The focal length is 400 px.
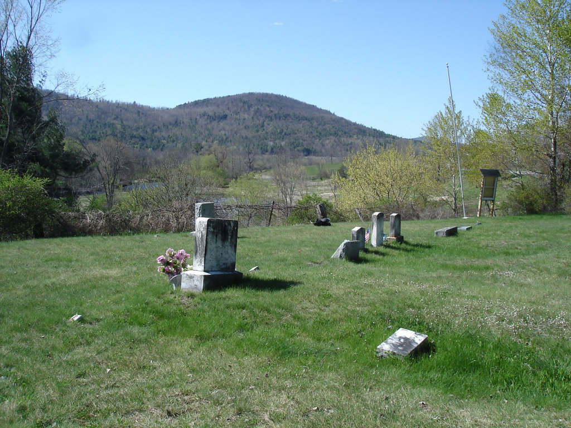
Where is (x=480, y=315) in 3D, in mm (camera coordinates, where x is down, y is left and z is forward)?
(1459, -2802, 5664)

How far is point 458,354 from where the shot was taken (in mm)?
4617

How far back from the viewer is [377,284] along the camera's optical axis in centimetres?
752

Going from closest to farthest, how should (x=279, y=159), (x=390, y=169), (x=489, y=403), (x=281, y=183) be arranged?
1. (x=489, y=403)
2. (x=390, y=169)
3. (x=281, y=183)
4. (x=279, y=159)

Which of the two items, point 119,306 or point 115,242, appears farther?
point 115,242

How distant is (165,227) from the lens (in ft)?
60.2

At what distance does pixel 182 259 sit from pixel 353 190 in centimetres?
2366

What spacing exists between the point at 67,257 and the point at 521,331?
10544 millimetres

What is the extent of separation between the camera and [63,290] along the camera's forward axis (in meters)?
7.21

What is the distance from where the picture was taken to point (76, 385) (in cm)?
387

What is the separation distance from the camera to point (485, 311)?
583 centimetres

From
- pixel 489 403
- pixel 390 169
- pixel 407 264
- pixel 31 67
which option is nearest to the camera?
pixel 489 403

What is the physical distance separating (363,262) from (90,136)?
230ft

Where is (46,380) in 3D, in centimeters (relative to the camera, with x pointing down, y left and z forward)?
(167, 239, 395)

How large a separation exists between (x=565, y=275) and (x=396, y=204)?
16882 mm

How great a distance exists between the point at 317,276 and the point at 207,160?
1981 inches

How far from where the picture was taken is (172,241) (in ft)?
46.3

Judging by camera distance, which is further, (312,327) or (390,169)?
(390,169)

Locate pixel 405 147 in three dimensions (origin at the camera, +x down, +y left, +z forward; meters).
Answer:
(-5.75, -10.37, 34.09)

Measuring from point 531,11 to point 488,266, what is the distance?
1989cm

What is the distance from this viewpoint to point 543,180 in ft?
77.0

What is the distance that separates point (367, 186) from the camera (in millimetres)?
29516

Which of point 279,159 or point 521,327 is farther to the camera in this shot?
point 279,159
